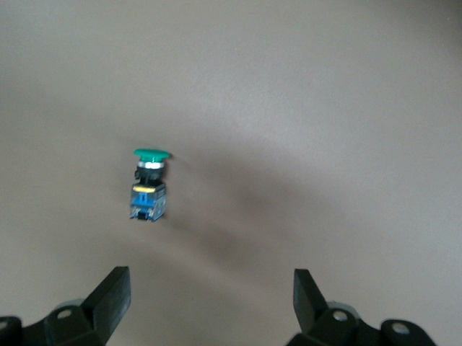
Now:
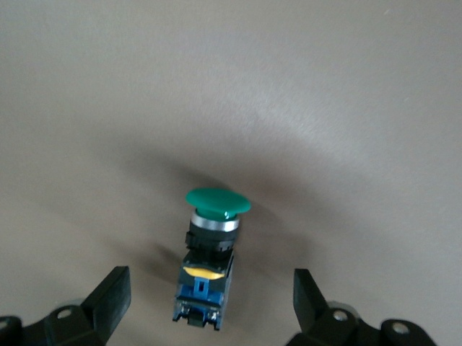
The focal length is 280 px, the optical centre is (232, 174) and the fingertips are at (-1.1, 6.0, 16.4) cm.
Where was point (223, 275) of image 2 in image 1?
[153, 190]
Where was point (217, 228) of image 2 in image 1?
[150, 167]
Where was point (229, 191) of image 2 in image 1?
[158, 149]
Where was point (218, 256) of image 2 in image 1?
[152, 183]
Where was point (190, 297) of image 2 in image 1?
[138, 204]
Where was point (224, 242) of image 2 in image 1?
[154, 174]
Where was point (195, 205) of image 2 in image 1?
[137, 155]
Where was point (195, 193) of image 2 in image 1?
[138, 150]
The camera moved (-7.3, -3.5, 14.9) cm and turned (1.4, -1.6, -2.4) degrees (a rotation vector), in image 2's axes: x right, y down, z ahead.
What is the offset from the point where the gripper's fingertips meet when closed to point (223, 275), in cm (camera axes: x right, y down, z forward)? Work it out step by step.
In image 1: (153, 190)
Lens distortion: small
Corrected for the turn = (153, 190) rotated by (-1.4, 1.6, 2.4) degrees = (161, 194)
Disparity in y = 194 − 275 = -81 px
Pixels from centre = 194 − 174 = 20 px
Depth = (focal length × move down − pixels from centre × move ahead) / disparity = (280 × (-3.5) − 20 × 14.9) / (-81) = (-980 − 298) / (-81) = -1278 / (-81) = 15.8 cm
Right of the camera = (x − centre x) × depth / focal length = (223 − 232) × 15.8 / 280 = -0.5 cm
Down from the camera = (y − centre y) × depth / focal length = (275 − 174) × 15.8 / 280 = 5.7 cm
Offset = (right, down, depth) − fingertips = (-0.5, 5.7, 15.8) − (-1.1, 6.0, 16.4) = (0.6, -0.3, -0.6) cm
Between the fingers? yes
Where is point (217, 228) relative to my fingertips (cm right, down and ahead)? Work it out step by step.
In image 1: (150, 167)
Lens distortion: small
Corrected for the turn = (150, 167) rotated by (-1.4, 1.6, 2.4) degrees = (159, 171)
Disparity in x = 159 − 217 = -58 px
Pixels from centre = 159 − 232 = -73 px
Depth = (focal length × move right − pixels from centre × move ahead) / disparity = (280 × (-7.3) − (-73) × 14.9) / (-58) = (-2044 − (-1087.7)) / (-58) = -956.3 / (-58) = 16.5 cm
Right of the camera = (x − centre x) × depth / focal length = (217 − 232) × 16.5 / 280 = -0.9 cm
Down from the camera = (y − centre y) × depth / focal length = (228 − 174) × 16.5 / 280 = 3.2 cm
Offset = (right, down, depth) − fingertips = (-0.9, 3.2, 16.5) − (-1.1, 6.0, 16.4) = (0.2, -2.8, 0.1) cm
Between the fingers? no
